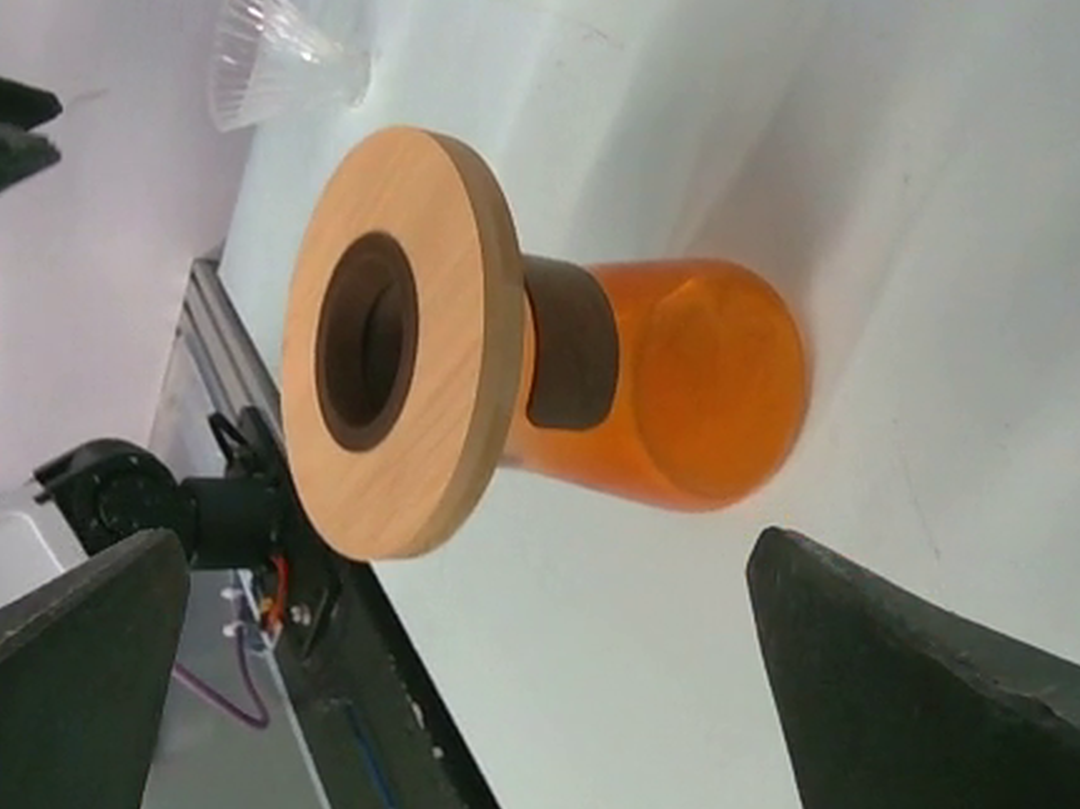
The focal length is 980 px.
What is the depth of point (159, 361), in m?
0.916
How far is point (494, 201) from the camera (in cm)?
23.5
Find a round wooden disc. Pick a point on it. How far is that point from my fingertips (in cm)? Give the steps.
Where the fingertips would meet: at (466, 550), depth: about 14.9 cm
Round wooden disc: at (394, 472), depth: about 25.8 cm
Forward = object depth - fingertip depth = 25.8 - 14.9 = 10.9 cm
Right of the fingertips: about -2.0 cm
Down from the fingertips: about -0.8 cm
Distance = sqrt(forward^2 + right^2 + down^2) = sqrt(10.9^2 + (-2.0)^2 + (-0.8)^2) = 11.1 cm
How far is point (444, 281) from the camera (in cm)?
24.2
